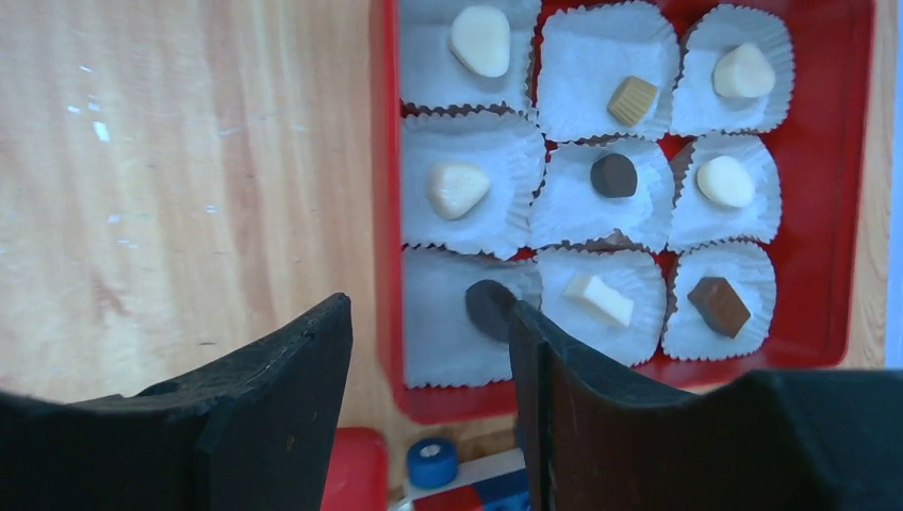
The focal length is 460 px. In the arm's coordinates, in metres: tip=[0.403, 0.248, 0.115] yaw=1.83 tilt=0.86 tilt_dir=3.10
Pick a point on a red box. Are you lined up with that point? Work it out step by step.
Red box: at (817, 143)
Spot straight below the gripper: (404, 292)
Error right in the image ≈ 0.243 m
Error up in the image ≈ 0.072 m
Image right, in the arm's axes = (cos(yaw), sin(yaw)) = (cos(1.83), sin(1.83)) = (-0.256, 0.967)
Image up, in the arm's axes = (-sin(yaw), cos(yaw)) = (-0.967, -0.256)
Move = error right × image right + error up × image up = 0.243 × (-0.256, 0.967) + 0.072 × (-0.967, -0.256) = (-0.132, 0.217) m
Target = tip + move = (0.403, 0.248) + (-0.132, 0.217) = (0.271, 0.465) m
Length of the move = √((-0.132)² + 0.217²) = 0.254 m
Lined up (within 0.02 m)? 0.254 ≥ 0.02, so no
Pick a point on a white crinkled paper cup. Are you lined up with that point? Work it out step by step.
White crinkled paper cup: at (493, 141)
Spot straight below the gripper: (404, 292)
Error right in the image ≈ 0.055 m
Error up in the image ≈ 0.069 m
Image right, in the arm's axes = (cos(yaw), sin(yaw)) = (cos(1.83), sin(1.83)) = (-0.256, 0.967)
Image up, in the arm's axes = (-sin(yaw), cos(yaw)) = (-0.967, -0.256)
Move = error right × image right + error up × image up = 0.055 × (-0.256, 0.967) + 0.069 × (-0.967, -0.256) = (-0.081, 0.036) m
Target = tip + move = (0.403, 0.248) + (-0.081, 0.036) = (0.322, 0.284) m
Length of the move = √((-0.081)² + 0.036²) = 0.089 m
Lined up (within 0.02 m)? 0.089 ≥ 0.02, so no
